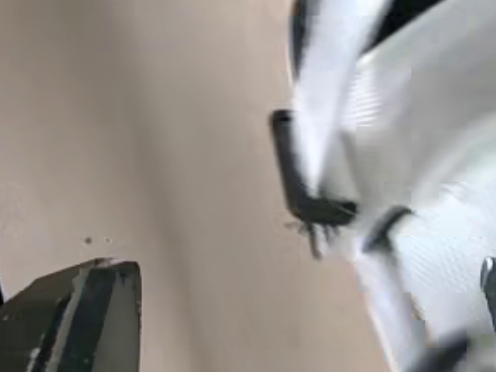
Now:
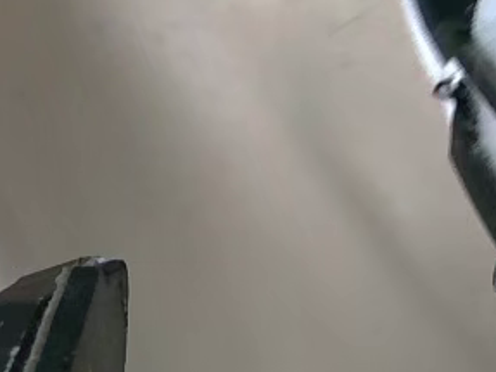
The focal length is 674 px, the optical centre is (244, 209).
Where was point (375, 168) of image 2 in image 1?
[238, 142]
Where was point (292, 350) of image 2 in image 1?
[149, 244]
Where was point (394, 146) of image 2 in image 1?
[255, 131]
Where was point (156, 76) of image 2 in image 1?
[115, 3]
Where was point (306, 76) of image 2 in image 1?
[218, 54]
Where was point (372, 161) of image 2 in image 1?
[238, 136]
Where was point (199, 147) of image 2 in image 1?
[130, 75]
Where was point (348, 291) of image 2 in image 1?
[194, 218]
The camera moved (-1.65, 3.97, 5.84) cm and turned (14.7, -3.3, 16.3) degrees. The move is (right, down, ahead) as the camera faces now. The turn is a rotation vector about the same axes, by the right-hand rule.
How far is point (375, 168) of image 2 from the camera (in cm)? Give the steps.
Match in image 1: (238, 142)
Lens distortion: small
Corrected for the turn = (238, 142) rotated by (-14.7, 3.3, -16.3) degrees = (283, 313)
Disparity in y = 313 − 168 = 145 px
Pixels from centre = 313 − 209 = 104 px
Depth = (focal length × move down − pixels from centre × move ahead) / disparity = (674 × 3.97 − 104 × 5.84) / 145 = (2675.78 − 607.36) / 145 = 2068.42 / 145 = 14.3 cm
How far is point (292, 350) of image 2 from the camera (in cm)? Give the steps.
Match in image 1: (149, 244)
Lens distortion: small
Corrected for the turn = (149, 244) rotated by (-14.7, 3.3, -16.3) degrees = (224, 442)
Disparity in y = 442 − 350 = 92 px
Pixels from centre = 442 − 209 = 233 px
Depth = (focal length × move down − pixels from centre × move ahead) / disparity = (674 × 3.97 − 233 × 5.84) / 92 = (2675.78 − 1360.72) / 92 = 1315.06 / 92 = 14.3 cm
